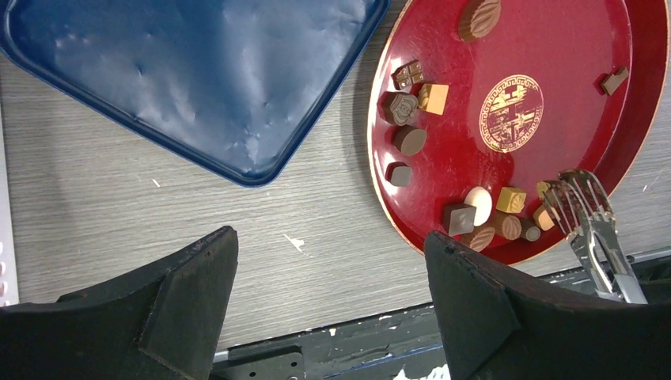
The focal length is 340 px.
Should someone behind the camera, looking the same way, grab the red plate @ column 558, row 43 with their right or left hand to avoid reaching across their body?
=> right
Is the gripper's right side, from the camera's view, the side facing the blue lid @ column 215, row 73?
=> no
